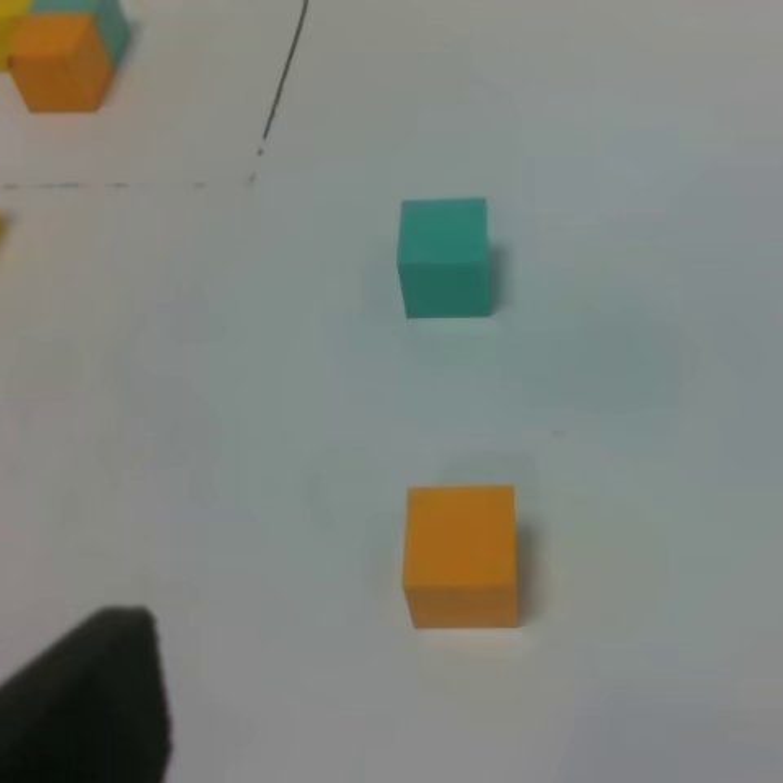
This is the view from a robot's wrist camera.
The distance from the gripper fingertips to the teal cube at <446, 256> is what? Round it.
roughly 0.34 metres
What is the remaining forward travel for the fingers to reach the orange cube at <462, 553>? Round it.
roughly 0.20 metres
